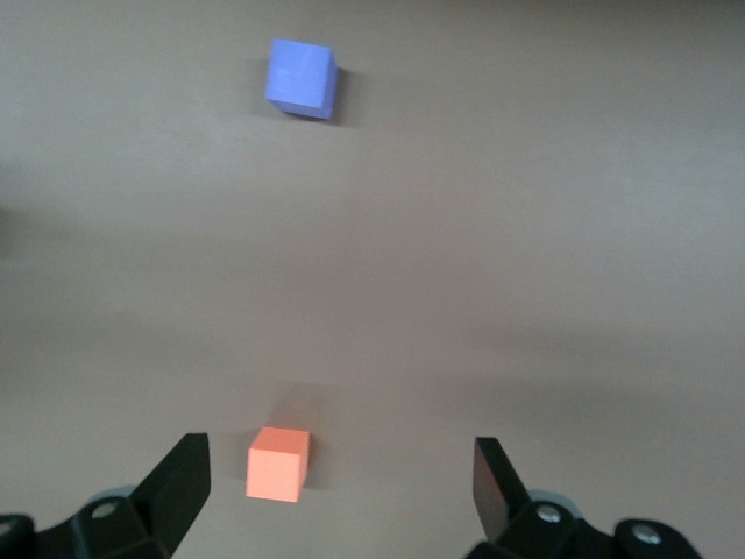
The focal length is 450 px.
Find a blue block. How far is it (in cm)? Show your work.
Pixel: (304, 70)
Edge pixels: (268, 73), (336, 84)
Size in pixels = sqrt((336 - 268)**2 + (84 - 73)**2) = 69 px
Physical size ~ 7.4 cm
Depth = focal length * physical size / size in pixels = 450 * 7.4 / 69 = 48.3 cm
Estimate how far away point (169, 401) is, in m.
0.584
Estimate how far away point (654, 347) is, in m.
0.547
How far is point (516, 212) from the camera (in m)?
0.529
